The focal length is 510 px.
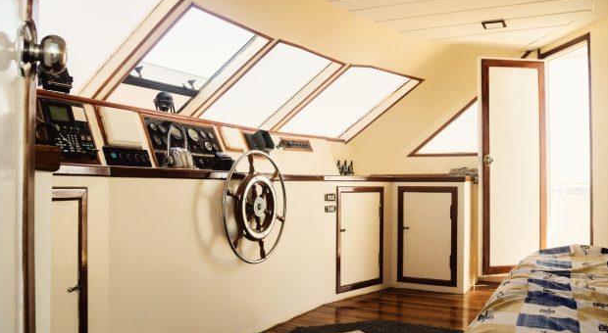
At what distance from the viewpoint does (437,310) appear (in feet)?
11.9

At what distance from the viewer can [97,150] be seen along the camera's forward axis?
2.56m

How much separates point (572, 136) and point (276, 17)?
4108 mm

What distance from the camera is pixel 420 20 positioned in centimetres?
369

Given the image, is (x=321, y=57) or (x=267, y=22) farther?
(x=321, y=57)

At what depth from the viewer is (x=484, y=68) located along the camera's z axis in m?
4.33

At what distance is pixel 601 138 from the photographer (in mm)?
3766

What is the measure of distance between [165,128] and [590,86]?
315 cm

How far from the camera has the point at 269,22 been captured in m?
3.21

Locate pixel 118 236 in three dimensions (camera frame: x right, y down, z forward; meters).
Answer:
(-0.76, 0.29, 2.11)

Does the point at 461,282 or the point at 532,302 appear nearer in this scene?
the point at 532,302

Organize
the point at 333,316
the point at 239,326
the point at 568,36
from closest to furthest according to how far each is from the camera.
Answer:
the point at 239,326, the point at 333,316, the point at 568,36

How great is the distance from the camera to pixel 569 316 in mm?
1233

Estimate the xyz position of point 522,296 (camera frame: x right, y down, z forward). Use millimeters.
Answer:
(621, 370, 1448)

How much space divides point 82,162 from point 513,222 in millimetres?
3493

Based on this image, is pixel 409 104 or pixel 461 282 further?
pixel 409 104

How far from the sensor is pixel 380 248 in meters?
4.42

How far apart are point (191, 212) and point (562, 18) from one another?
118 inches

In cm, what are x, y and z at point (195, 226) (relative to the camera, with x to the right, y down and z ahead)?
(-54, 30, 254)

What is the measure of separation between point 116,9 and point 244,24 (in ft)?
2.45

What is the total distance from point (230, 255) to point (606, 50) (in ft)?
10.2

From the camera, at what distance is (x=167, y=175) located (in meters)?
2.37

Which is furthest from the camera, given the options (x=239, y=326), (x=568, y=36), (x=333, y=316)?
(x=568, y=36)
